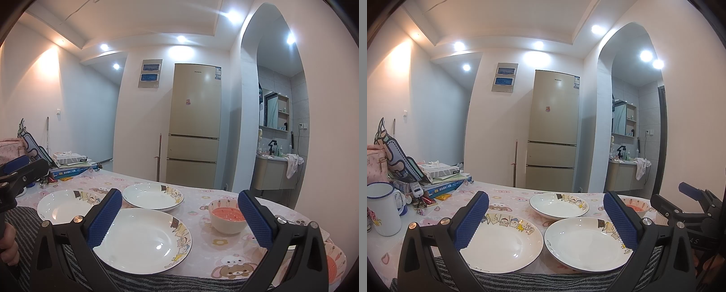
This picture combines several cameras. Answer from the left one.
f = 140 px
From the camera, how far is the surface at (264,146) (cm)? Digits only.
180.4

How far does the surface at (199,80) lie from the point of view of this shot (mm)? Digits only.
1341

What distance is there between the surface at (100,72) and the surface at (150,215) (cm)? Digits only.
370.8

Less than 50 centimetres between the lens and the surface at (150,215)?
yes

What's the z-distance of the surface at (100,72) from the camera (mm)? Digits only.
2683

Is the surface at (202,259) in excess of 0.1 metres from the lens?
yes

